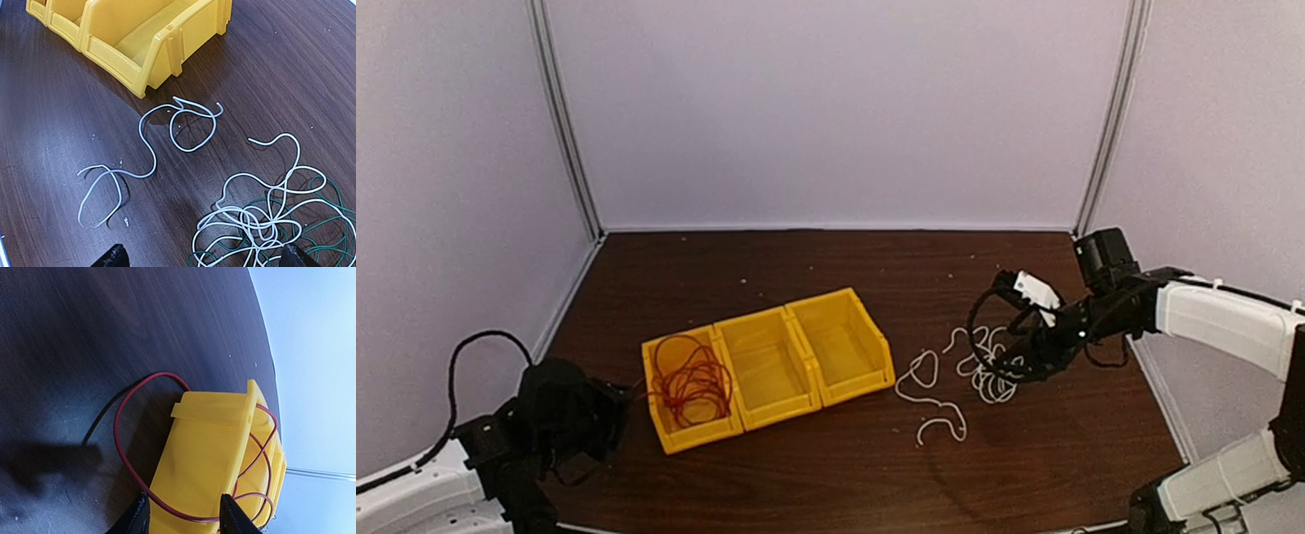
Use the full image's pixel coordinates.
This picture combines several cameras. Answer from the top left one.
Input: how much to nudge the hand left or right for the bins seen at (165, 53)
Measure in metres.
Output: 0.037 m to the left
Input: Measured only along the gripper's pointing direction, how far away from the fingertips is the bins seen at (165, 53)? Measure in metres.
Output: About 0.161 m
